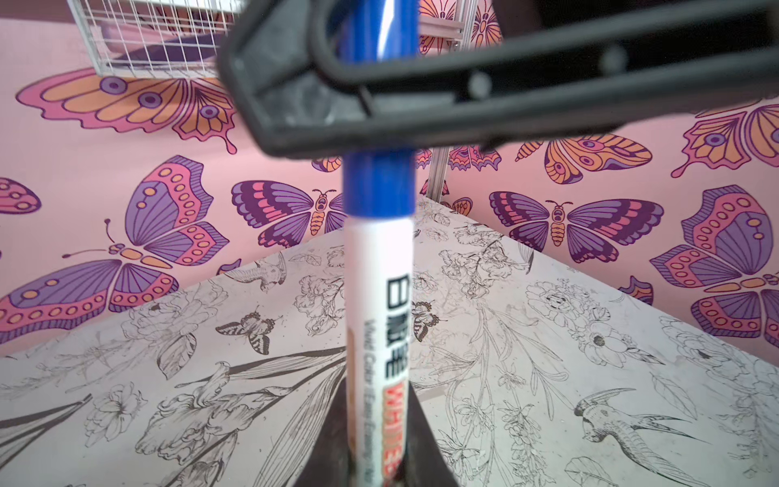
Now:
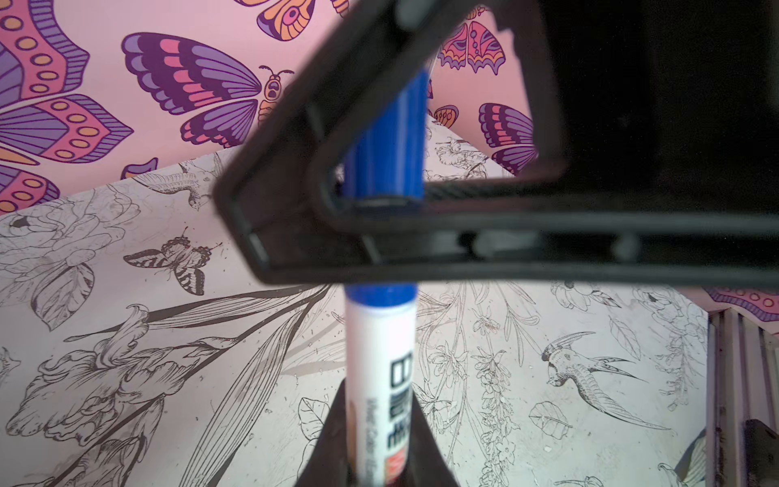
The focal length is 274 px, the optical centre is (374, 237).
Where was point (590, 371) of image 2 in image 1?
[633, 429]
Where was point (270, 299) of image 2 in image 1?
[317, 357]
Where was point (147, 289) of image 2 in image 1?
[229, 350]
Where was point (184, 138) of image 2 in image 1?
[259, 243]
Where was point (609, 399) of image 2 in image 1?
[661, 459]
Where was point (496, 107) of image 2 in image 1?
[502, 194]
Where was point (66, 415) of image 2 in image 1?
[172, 441]
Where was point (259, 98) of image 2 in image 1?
[312, 210]
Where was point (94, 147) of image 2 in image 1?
[205, 254]
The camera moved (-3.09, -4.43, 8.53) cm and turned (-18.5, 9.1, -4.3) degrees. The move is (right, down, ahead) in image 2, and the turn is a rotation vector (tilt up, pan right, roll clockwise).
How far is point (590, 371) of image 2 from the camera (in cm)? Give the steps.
Same point in image 1: (633, 429)
Lens distortion: small, but non-square pixels can throw off triangulation
Estimated depth ≈ 34.5 cm
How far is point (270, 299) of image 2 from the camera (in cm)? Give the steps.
Same point in image 1: (317, 357)
Lens distortion: small, but non-square pixels can throw off triangulation
Estimated depth ≈ 31.1 cm
